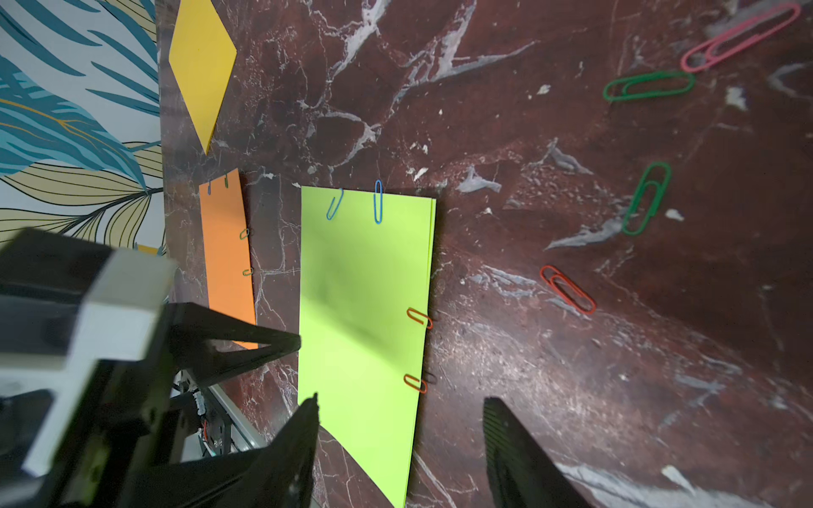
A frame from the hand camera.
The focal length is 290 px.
> For the orange document seen at column 227, row 264, what's the left/right correction for the gripper (centimeters)? No need to be exact. Reply in plain English.
Roughly 24 centimeters left for the orange document seen at column 227, row 264.
> If the end effector travels 20 centimeters straight along where it's pointed, does it stop short of the orange document seen at column 227, row 264?
yes
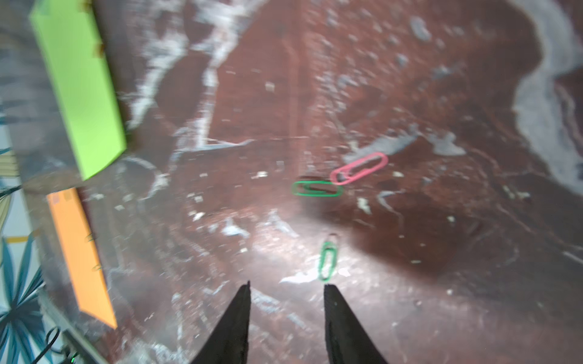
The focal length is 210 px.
> For the pink paperclip seen at column 359, row 167, what's the left/right correction for the gripper (centimeters)? No need to be exact. Reply in plain English.
Roughly 4 centimeters right for the pink paperclip seen at column 359, row 167.
> If the end effector travels 5 centimeters straight along where it's pointed, does it stop short of the green paperclip seen at column 328, row 262?
no
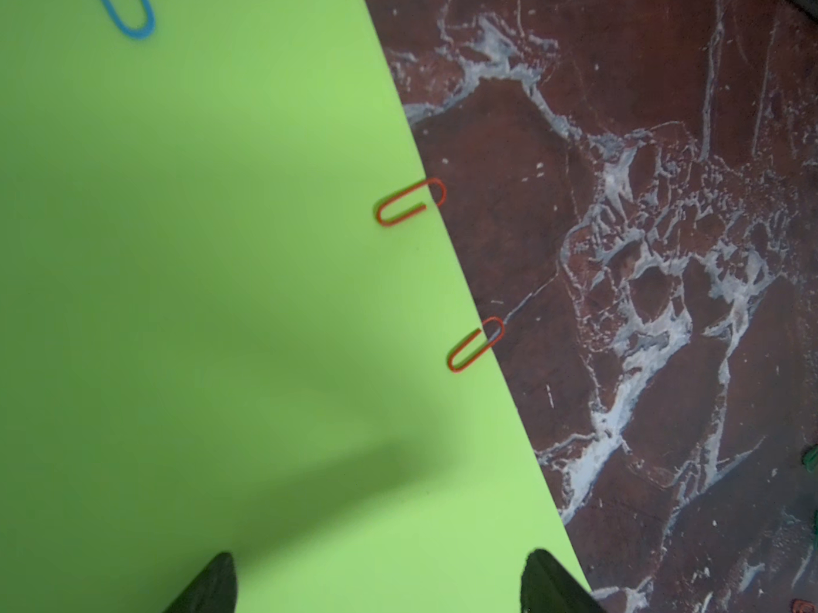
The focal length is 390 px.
> For the lime green sheet seen at column 124, row 298, what's the left/right correction for the gripper (centimeters)? No need to be exact. Reply in plain English.
Roughly 6 centimeters left for the lime green sheet seen at column 124, row 298.
> If the end effector travels 3 centimeters straight along where it's pointed, does it stop short of the lime green sheet seen at column 124, row 298?
no
